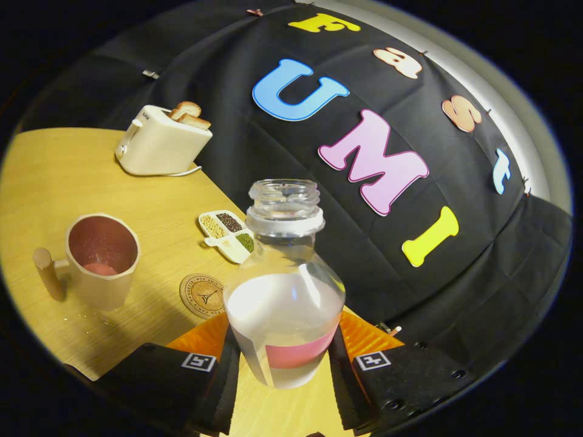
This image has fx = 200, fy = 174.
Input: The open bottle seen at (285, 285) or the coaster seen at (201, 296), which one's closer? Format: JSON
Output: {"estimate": "open bottle"}
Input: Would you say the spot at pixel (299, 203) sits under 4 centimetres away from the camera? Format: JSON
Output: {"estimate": false}
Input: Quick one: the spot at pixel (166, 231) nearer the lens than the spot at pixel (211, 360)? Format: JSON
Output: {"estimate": false}
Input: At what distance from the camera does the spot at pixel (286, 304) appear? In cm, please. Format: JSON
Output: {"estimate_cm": 8.0}
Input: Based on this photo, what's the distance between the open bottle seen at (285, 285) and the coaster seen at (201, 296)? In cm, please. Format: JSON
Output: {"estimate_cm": 23.1}
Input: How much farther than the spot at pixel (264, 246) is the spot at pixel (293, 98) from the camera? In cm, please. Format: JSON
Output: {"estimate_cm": 51.4}
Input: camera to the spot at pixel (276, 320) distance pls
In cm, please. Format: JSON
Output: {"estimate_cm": 7.8}
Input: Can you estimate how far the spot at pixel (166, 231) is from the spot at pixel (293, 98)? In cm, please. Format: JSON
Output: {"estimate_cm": 64.3}
